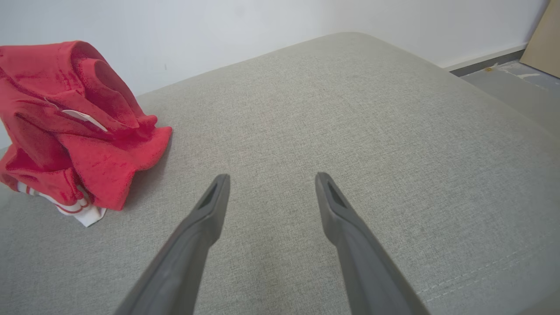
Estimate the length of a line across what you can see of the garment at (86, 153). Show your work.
Physical size: about 18.4 cm
Edge pixels: (86, 42), (86, 225)
Size in the image = 225 - 42 = 183 px
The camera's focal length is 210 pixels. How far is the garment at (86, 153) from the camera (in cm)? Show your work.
Depth = focal length * physical size / size in the image = 210 * 18.4 / 183 = 21.1 cm
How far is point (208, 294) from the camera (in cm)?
16.7
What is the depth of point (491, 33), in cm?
69.6
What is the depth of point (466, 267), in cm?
15.7
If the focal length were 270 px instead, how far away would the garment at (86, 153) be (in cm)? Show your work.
Depth = focal length * physical size / size in the image = 270 * 18.4 / 183 = 27.1 cm
